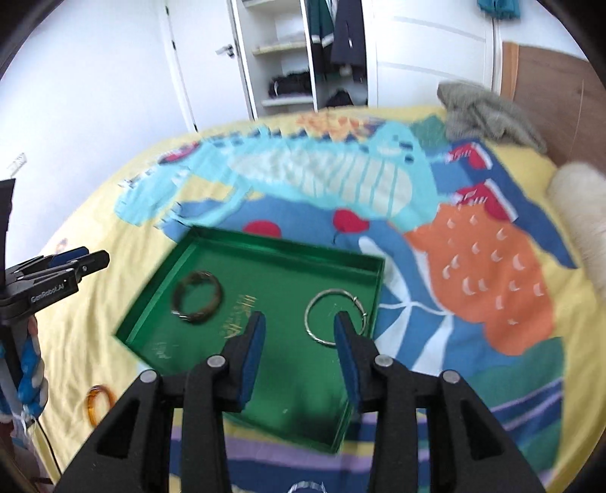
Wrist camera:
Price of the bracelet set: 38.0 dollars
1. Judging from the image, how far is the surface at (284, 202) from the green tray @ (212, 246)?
5.6 inches
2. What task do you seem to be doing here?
Sorting bracelets into a tray
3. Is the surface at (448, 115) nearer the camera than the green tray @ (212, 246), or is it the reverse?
The green tray @ (212, 246)
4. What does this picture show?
It shows a green tray holding two ring-shaped bands on a bed with a colourful patterned cover, with black gripper jaws in front.
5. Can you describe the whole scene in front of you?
Your black gripper jaws are over a bed with a bright cover printed with cartoon-like animals and shapes, where a green tray holds a dark band and a silvery one. An orange-brown band lies on the cover to the left of the tray, and another black gripper is visible at the left edge. Behind the bed are white doors and an open closet with shelves and hanging clothes.
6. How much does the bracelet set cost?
The bracelet set costs 38.0 dollars.
